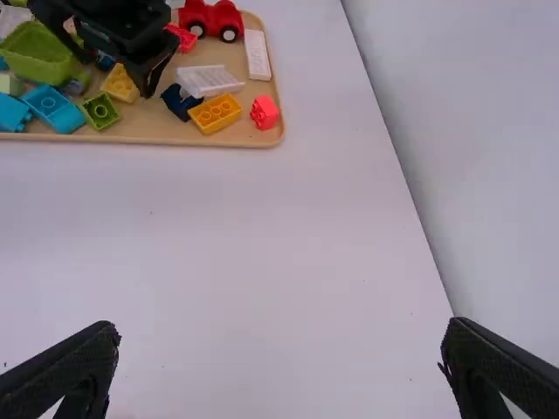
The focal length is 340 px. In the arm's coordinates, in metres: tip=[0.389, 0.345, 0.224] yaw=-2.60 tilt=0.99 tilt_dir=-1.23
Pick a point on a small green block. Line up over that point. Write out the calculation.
Small green block: pixel (101, 113)
Where the gripper would land: (202, 383)
Error right in the image: about -0.145 m
Error up in the image: about 0.277 m
Image right, in the arm's axes = (cos(yaw), sin(yaw)) = (cos(-2.60), sin(-2.60)) = (-0.857, -0.516)
Image up, in the arm's axes = (-sin(yaw), cos(yaw)) = (0.516, -0.857)
Move = error right * image right + error up * image up = -0.145 * (-0.857, -0.516) + 0.277 * (0.516, -0.857) = (0.267, -0.163) m
New position = tip + move = (0.389, 0.345) + (0.267, -0.163) = (0.656, 0.182) m
Length of the move = sqrt(0.267^2 + (-0.163)^2) = 0.313 m
Lined up before the move (within 0.02 m)? 0.313 >= 0.02, so no
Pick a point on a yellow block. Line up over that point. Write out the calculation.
Yellow block: pixel (218, 113)
Where the gripper would land: (202, 383)
Error right in the image: about -0.013 m (measured in the arm's xy plane; from this camera angle, the point appears right of the landing spot)
Error up in the image: about 0.310 m
Image right, in the arm's axes = (cos(yaw), sin(yaw)) = (cos(-2.60), sin(-2.60)) = (-0.857, -0.516)
Image up, in the arm's axes = (-sin(yaw), cos(yaw)) = (0.516, -0.857)
Move = error right * image right + error up * image up = -0.013 * (-0.857, -0.516) + 0.310 * (0.516, -0.857) = (0.171, -0.259) m
New position = tip + move = (0.389, 0.345) + (0.171, -0.259) = (0.560, 0.086) m
Length of the move = sqrt(0.171^2 + (-0.259)^2) = 0.310 m
Lined up before the move (within 0.02 m)? 0.310 >= 0.02, so no
